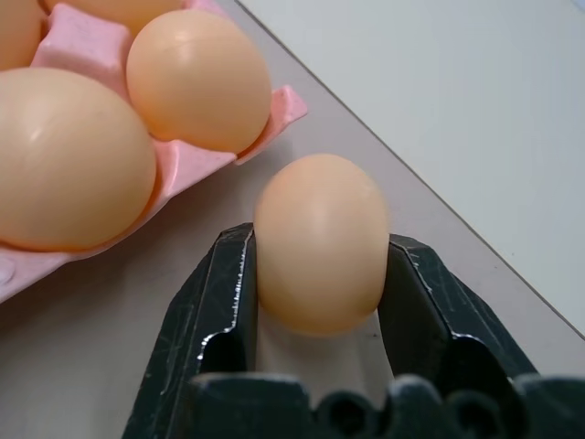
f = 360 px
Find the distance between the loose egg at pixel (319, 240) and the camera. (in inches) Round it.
3 inches

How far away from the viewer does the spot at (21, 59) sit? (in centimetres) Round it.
9 centimetres

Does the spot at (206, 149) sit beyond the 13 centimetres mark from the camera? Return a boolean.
false

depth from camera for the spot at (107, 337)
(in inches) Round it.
3 inches

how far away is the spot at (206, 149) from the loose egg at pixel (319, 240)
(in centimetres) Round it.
4 centimetres

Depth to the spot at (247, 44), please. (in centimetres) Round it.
10 centimetres

